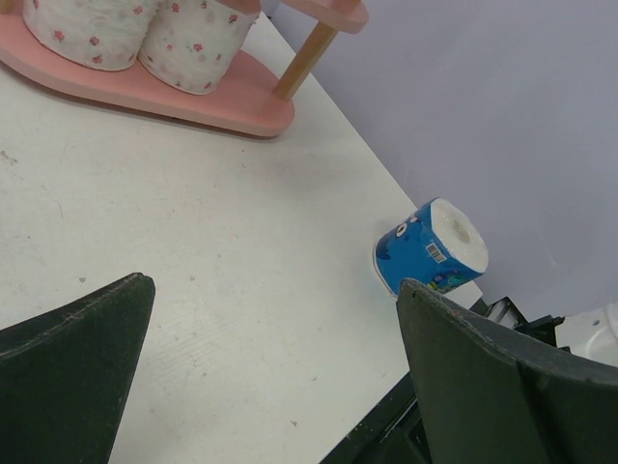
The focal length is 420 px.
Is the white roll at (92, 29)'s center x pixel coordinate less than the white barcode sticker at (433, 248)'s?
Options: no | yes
yes
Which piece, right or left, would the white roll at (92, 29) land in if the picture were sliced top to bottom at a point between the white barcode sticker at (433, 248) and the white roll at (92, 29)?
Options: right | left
left
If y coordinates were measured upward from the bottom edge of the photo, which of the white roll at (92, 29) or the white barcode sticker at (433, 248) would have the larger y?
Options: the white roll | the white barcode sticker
the white roll
